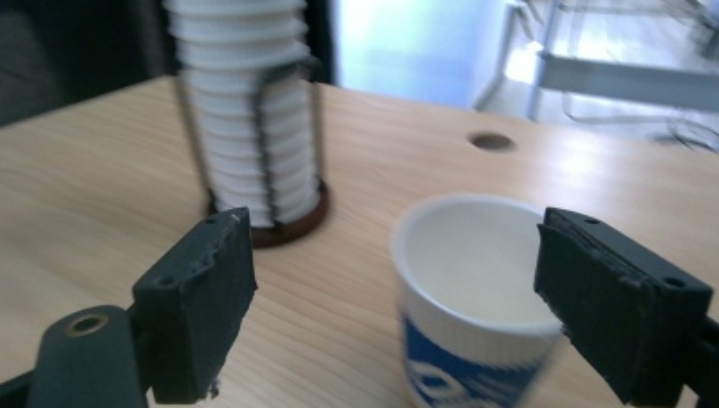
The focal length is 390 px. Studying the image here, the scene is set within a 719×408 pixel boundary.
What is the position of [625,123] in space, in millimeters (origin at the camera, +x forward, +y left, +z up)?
(1951, -1334, 403)

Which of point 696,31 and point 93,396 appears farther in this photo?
point 696,31

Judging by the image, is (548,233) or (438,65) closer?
(548,233)

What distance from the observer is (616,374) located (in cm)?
7.1

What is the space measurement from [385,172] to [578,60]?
1.594 m

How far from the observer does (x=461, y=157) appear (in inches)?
16.22

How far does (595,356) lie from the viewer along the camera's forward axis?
0.251 ft

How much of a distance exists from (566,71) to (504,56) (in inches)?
28.66

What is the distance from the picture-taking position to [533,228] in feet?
0.579

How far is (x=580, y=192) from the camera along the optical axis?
0.355 meters

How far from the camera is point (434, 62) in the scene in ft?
5.949

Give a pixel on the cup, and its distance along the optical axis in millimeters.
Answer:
(470, 331), 134 millimeters

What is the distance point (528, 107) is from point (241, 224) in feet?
6.225

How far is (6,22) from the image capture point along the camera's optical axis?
3.322 ft

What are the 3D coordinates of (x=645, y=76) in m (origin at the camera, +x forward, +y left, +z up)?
(1.512, -1.111, 0.494)

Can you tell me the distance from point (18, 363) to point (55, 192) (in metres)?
0.202

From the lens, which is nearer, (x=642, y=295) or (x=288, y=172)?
(x=642, y=295)

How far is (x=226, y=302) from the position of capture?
0.079 metres
